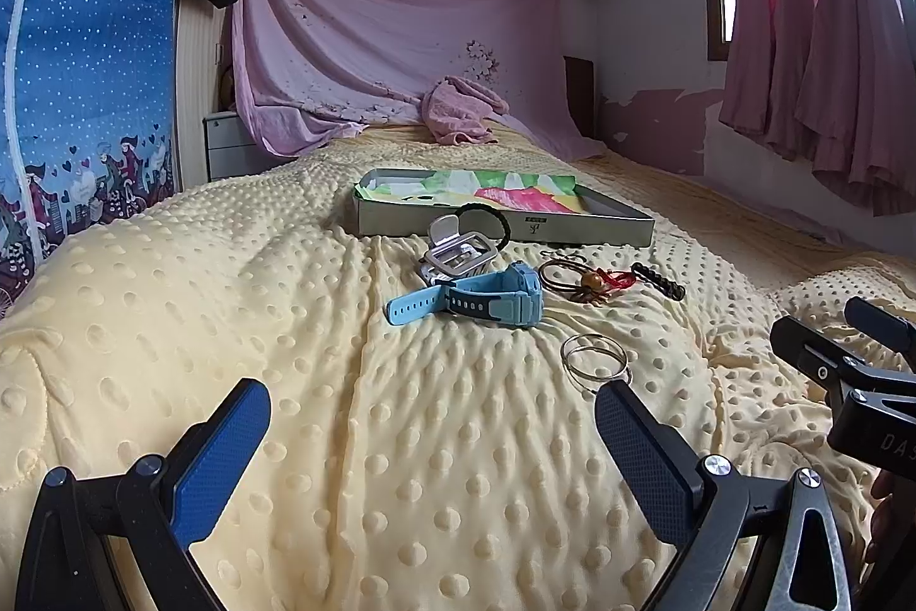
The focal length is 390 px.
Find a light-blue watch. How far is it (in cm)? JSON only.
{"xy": [510, 298], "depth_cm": 25.9}
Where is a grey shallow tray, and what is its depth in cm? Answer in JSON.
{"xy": [616, 224], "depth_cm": 40.1}
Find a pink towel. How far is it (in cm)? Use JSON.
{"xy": [455, 110], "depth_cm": 139.8}
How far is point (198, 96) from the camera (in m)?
1.256
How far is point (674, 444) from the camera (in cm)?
7.1
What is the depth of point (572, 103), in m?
1.845
